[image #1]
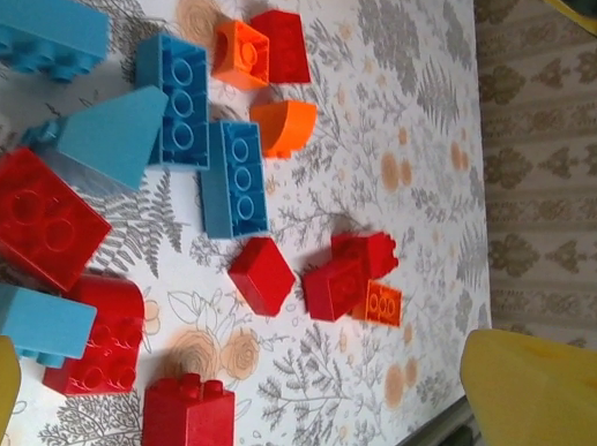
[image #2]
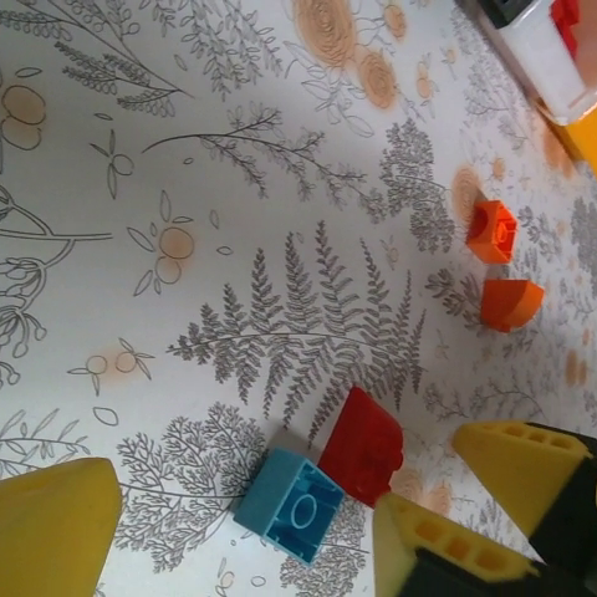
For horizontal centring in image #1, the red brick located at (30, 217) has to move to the right.
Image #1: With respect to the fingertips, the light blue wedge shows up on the left side of the frame.
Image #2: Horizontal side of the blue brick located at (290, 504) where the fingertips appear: right
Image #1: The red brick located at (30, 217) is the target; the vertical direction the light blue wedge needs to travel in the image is down.
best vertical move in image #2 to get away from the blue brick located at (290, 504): up
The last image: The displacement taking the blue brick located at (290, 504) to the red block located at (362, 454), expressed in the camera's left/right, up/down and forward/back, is 2.8 cm to the right, 0.8 cm up and 3.4 cm forward.
